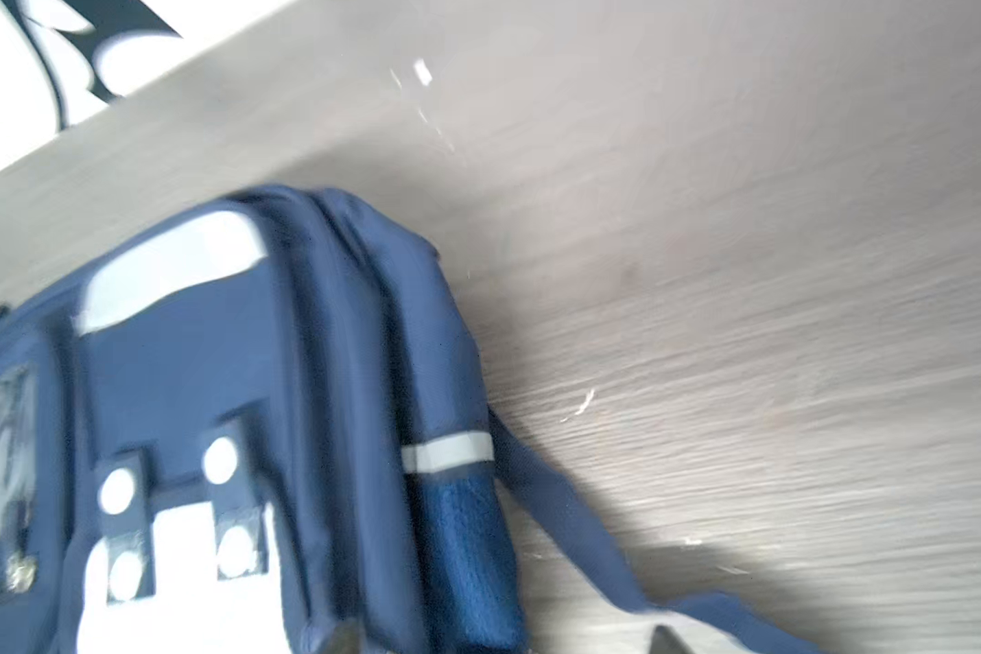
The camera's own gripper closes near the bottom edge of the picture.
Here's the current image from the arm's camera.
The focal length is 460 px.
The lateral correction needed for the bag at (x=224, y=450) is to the left.
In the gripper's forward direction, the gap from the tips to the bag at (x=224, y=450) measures 9.4 centimetres.
